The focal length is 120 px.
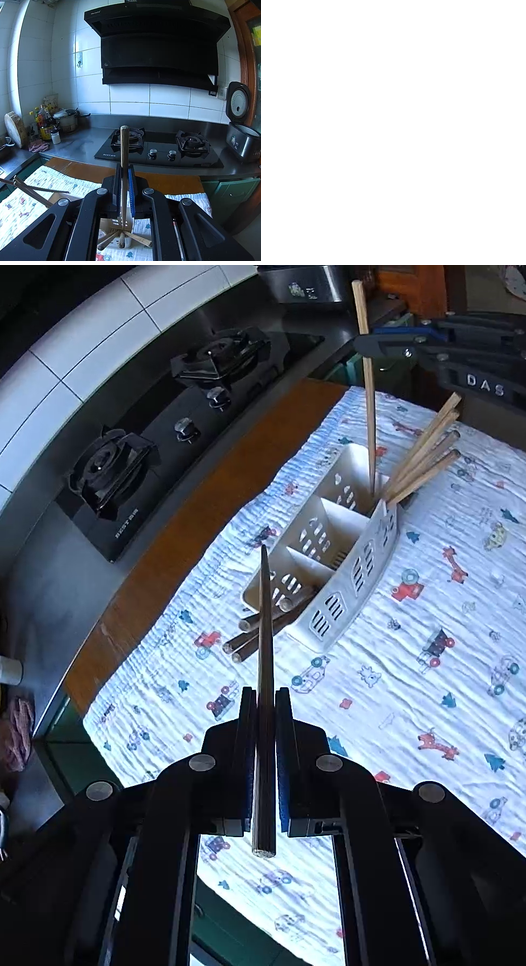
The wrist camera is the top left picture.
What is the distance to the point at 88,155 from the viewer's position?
673 mm

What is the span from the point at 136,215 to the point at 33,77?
126.3 cm

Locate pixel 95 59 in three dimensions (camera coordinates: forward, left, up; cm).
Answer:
(89.8, 28.7, 61.5)

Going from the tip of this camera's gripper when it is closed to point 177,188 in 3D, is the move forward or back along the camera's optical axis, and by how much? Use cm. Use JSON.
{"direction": "forward", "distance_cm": 29.6}

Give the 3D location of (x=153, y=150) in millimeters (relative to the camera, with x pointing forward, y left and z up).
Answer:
(675, -130, -108)

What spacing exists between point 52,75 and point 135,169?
122.4 cm

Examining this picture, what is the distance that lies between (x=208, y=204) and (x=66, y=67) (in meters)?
1.409

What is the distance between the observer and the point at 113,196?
0.256ft

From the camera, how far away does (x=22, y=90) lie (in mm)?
693

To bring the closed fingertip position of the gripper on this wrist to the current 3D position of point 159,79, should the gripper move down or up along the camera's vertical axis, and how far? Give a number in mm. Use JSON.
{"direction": "up", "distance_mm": 410}

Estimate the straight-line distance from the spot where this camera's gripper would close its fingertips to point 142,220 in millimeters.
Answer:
288

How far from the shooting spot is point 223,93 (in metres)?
0.786

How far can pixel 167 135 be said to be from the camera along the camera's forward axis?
0.921m

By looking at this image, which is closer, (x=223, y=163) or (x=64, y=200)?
(x=64, y=200)

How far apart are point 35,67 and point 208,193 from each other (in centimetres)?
163.4

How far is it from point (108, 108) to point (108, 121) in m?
0.112

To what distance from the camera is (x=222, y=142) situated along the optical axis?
79.6cm

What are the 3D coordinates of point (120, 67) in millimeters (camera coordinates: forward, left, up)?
(854, 74, 476)

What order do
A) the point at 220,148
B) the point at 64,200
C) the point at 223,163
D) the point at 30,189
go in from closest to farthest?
1. the point at 64,200
2. the point at 30,189
3. the point at 223,163
4. the point at 220,148

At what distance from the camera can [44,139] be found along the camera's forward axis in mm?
806

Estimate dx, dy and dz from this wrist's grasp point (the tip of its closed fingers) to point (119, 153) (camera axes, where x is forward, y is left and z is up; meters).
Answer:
(0.564, 0.053, -0.088)

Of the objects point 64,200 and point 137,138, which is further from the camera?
point 137,138

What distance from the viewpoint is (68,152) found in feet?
2.283

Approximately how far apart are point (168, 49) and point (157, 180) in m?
0.817

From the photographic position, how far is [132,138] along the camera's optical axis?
0.773m

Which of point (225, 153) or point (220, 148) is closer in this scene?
point (225, 153)

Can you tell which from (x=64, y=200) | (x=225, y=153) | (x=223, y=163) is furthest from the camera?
(x=225, y=153)
